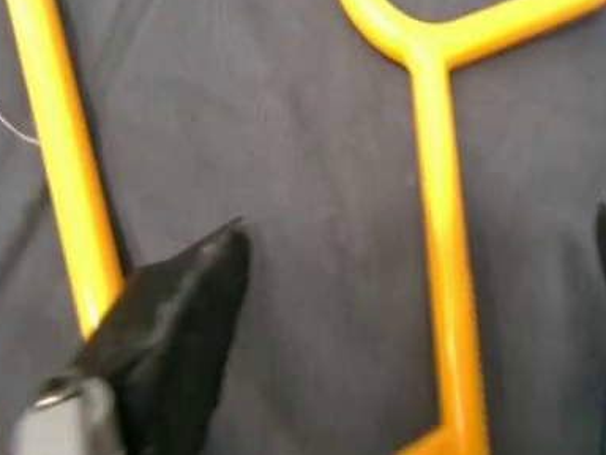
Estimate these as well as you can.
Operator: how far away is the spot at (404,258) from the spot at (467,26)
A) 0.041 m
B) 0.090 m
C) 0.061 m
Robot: C
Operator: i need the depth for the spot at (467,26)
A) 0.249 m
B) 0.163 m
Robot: B
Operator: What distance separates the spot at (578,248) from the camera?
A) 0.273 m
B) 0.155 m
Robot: B
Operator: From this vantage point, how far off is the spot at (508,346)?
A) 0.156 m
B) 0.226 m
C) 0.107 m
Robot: A
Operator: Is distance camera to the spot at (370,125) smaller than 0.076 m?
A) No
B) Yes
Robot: A
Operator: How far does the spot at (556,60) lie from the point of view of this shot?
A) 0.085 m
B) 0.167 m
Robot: B
